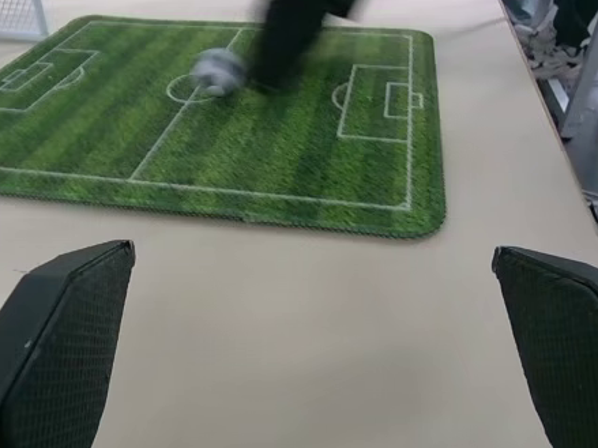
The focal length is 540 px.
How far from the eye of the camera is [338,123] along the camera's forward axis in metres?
0.236

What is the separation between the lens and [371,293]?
0.158 metres

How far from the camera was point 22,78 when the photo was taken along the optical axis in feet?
0.918

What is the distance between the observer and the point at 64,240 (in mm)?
179

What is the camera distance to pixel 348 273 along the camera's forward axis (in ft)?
0.542

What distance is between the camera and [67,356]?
0.232 ft

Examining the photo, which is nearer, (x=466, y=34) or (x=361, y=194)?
(x=361, y=194)

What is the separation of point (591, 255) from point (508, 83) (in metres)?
0.128

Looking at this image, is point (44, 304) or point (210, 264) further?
point (210, 264)

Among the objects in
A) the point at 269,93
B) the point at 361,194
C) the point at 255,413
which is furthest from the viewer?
the point at 269,93

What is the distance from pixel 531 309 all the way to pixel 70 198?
0.533 feet

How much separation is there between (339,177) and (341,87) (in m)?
0.079

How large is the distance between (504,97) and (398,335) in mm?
161

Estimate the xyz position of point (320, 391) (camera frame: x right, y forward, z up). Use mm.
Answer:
(5, 132, -41)

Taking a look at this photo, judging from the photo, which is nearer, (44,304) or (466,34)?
(44,304)

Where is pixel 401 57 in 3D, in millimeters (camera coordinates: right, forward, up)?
(54, 293, 90)

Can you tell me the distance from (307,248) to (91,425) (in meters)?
0.103

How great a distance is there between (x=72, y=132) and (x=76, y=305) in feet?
0.593

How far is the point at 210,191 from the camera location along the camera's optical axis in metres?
0.196

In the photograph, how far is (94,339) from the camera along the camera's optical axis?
3.20 inches

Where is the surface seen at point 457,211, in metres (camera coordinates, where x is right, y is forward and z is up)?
(0.054, 0.189, 0.004)

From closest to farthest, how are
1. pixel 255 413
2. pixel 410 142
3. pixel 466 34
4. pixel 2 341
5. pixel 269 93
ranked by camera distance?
1. pixel 2 341
2. pixel 255 413
3. pixel 410 142
4. pixel 269 93
5. pixel 466 34

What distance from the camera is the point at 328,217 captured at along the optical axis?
183 mm
